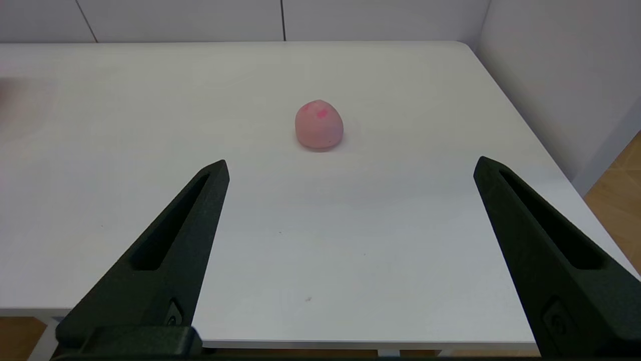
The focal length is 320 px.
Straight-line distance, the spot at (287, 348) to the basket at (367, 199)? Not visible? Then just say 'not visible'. not visible
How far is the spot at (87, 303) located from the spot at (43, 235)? Close to 33.2 centimeters.
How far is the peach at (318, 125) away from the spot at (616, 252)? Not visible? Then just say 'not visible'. It's about 31.4 centimeters.
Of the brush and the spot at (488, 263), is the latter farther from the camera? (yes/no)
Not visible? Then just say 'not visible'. not visible
